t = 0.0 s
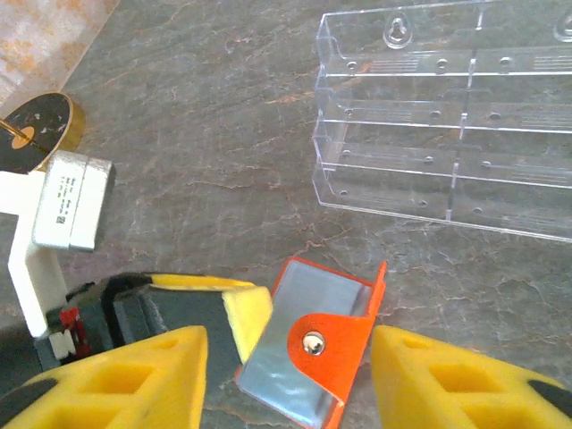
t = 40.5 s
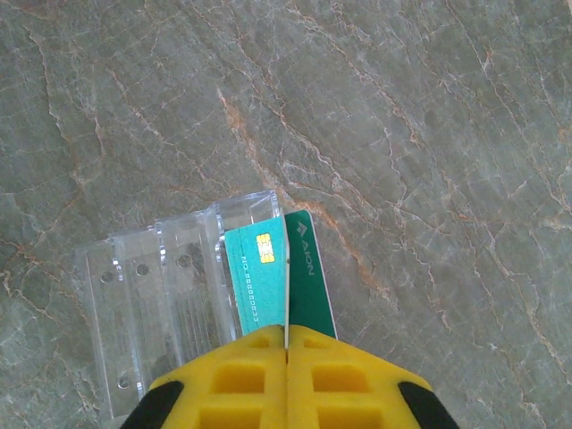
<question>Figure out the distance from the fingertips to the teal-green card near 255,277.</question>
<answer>4 centimeters</answer>
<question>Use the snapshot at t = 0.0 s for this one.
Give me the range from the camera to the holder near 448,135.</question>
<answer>25 centimeters</answer>
